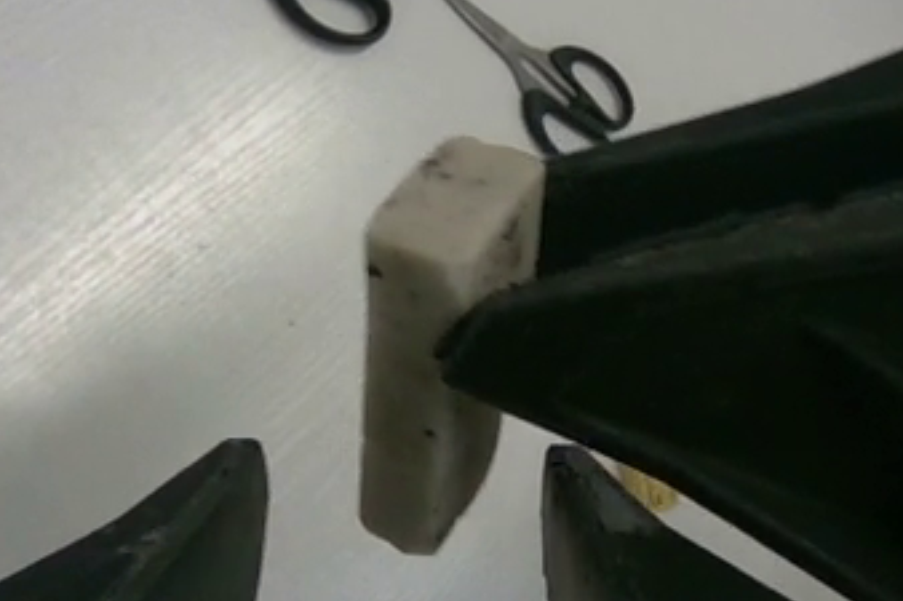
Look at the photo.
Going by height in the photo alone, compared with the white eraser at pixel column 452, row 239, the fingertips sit lower.
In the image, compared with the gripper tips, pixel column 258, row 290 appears higher.
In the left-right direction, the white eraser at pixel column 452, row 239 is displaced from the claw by 0.7 cm to the right.
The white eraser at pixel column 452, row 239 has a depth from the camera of 10.1 cm.
